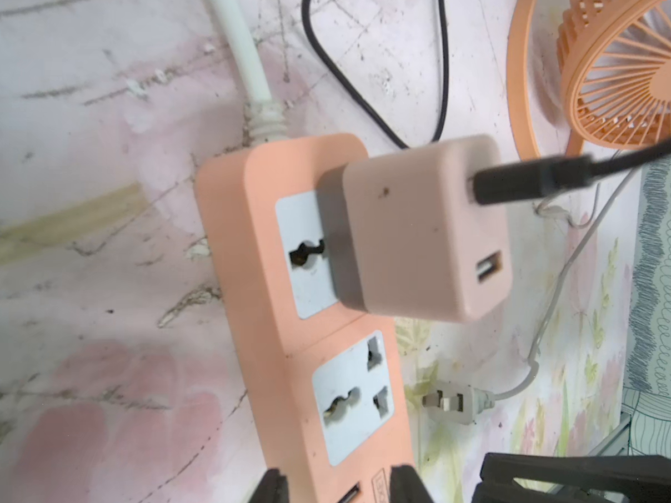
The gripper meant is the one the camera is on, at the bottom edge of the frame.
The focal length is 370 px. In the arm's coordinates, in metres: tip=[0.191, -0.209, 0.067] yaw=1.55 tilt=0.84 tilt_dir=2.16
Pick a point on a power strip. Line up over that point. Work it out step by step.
Power strip: at (319, 353)
Where the gripper would land: (240, 425)
Error right in the image: about 0.009 m
Error up in the image: about 0.028 m
Image right, in the arm's axes = (cos(yaw), sin(yaw)) = (cos(1.55), sin(1.55)) = (0.021, 1.000)
Image up, in the arm's axes = (-sin(yaw), cos(yaw)) = (-1.000, 0.021)
Move = error right * image right + error up * image up = 0.009 * (0.021, 1.000) + 0.028 * (-1.000, 0.021) = (-0.028, 0.010) m
Target = tip + move = (0.191, -0.209) + (-0.028, 0.010) = (0.163, -0.199) m
Length of the move = sqrt((-0.028)^2 + 0.010^2) = 0.030 m
Already lined up (within 0.02 m)? 0.030 >= 0.02, so no
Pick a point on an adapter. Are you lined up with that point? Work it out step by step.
Adapter: at (415, 245)
Where the gripper would land: (240, 425)
Error right in the image: about 0.008 m
Error up in the image: about 0.058 m
Image right, in the arm's axes = (cos(yaw), sin(yaw)) = (cos(1.55), sin(1.55)) = (0.021, 1.000)
Image up, in the arm's axes = (-sin(yaw), cos(yaw)) = (-1.000, 0.021)
Move = error right * image right + error up * image up = 0.008 * (0.021, 1.000) + 0.058 * (-1.000, 0.021) = (-0.058, 0.009) m
Target = tip + move = (0.191, -0.209) + (-0.058, 0.009) = (0.133, -0.200) m
Length of the move = sqrt((-0.058)^2 + 0.009^2) = 0.059 m
Lined up (within 0.02 m)? 0.059 >= 0.02, so no
